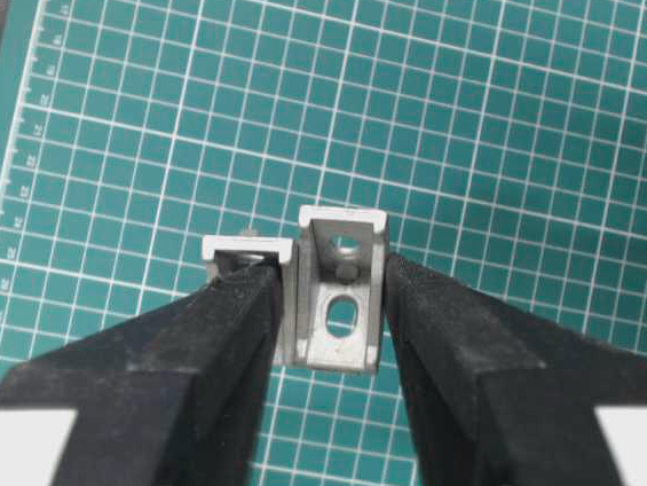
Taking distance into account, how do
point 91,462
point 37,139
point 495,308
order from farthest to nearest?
point 37,139 → point 495,308 → point 91,462

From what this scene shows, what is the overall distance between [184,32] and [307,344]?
13.4cm

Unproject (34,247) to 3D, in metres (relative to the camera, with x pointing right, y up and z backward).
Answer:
(-0.095, -0.001, -0.244)

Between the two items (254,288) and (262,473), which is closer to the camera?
(254,288)

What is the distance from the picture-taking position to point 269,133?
9.97 inches

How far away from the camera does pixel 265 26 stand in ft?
0.833

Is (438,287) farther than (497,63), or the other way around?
(497,63)

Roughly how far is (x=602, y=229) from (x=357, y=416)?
0.108m

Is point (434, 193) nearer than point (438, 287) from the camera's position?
No

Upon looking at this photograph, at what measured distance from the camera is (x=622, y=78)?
264 millimetres

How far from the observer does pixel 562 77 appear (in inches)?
10.30

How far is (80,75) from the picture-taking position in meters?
0.247

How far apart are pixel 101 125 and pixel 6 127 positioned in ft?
0.101

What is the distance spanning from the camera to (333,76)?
256 millimetres

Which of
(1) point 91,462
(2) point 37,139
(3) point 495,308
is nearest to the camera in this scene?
(1) point 91,462

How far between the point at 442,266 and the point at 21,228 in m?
0.142

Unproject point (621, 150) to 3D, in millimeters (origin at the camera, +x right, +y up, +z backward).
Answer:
(105, 32, -263)

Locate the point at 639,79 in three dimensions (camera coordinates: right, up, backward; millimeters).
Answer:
(112, 58, -264)

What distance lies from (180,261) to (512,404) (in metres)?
0.187

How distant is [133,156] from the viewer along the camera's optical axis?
24.8 centimetres

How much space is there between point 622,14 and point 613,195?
0.064 meters

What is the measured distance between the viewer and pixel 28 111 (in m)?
0.245

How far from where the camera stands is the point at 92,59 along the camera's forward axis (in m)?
0.248
